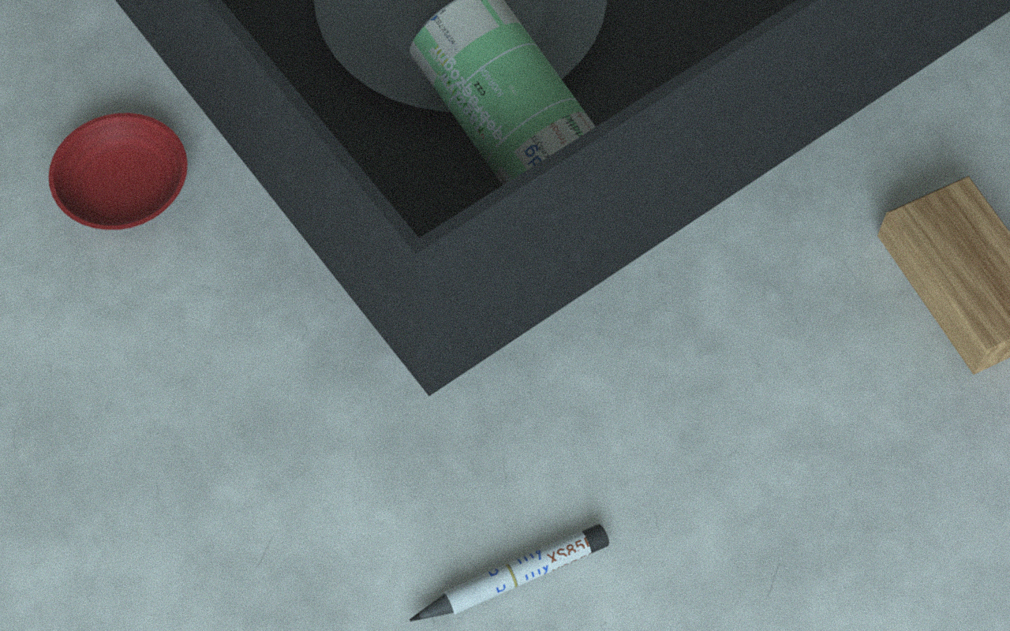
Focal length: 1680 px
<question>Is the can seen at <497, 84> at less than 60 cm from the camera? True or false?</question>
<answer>False.</answer>
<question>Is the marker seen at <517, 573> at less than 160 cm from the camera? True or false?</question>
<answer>True.</answer>
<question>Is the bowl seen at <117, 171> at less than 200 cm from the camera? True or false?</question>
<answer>True.</answer>
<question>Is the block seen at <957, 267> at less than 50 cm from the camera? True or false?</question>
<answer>False.</answer>
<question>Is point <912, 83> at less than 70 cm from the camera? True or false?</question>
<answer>False.</answer>
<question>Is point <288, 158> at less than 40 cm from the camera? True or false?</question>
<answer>False.</answer>
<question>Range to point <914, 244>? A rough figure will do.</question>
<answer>About 100 cm.</answer>
